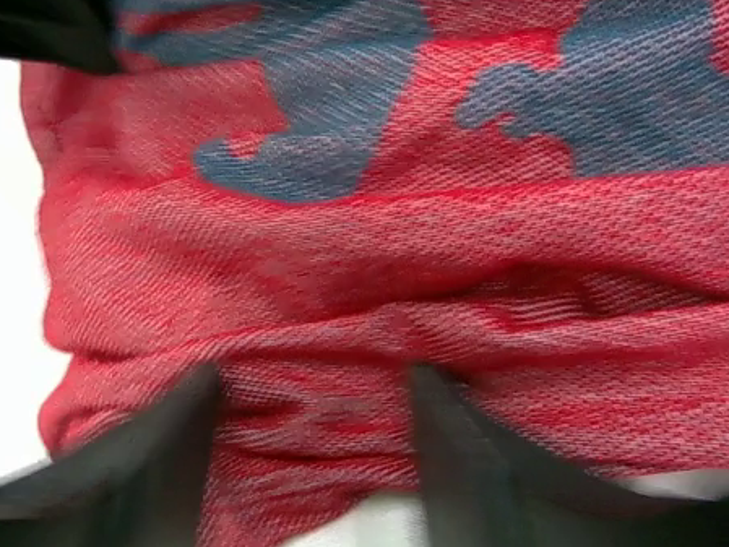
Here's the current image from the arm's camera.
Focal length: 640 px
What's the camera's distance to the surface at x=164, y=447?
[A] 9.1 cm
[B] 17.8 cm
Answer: [A]
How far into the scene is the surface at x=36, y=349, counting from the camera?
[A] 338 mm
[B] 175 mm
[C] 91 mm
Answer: [A]
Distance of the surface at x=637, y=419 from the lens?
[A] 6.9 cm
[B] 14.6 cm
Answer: [B]
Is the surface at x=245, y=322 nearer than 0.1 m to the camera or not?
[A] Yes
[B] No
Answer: [B]
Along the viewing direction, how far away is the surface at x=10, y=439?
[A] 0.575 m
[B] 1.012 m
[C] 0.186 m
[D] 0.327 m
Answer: [D]
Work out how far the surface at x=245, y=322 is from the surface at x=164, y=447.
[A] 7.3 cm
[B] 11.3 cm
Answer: [A]
